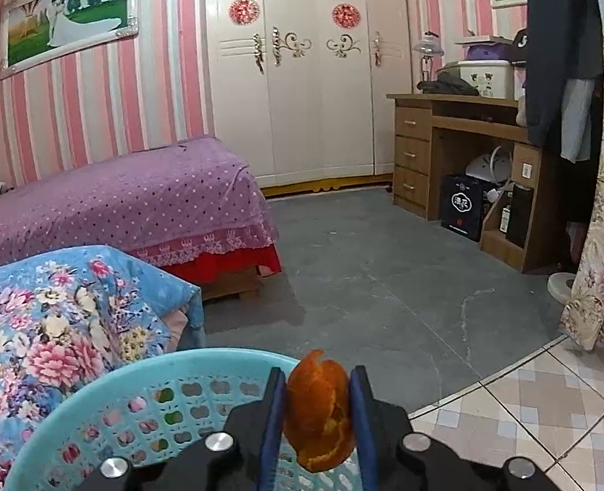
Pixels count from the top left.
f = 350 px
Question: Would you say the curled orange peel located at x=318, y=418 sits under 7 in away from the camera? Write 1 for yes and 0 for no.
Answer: 1

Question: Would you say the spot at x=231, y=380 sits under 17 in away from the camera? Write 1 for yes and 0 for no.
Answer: 1

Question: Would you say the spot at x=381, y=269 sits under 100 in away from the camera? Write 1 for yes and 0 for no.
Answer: 1

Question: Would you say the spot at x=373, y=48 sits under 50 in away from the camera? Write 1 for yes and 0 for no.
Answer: 0

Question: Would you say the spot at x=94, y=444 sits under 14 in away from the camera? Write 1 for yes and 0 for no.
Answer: 1

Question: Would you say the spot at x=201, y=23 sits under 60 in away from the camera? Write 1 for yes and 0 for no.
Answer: 0

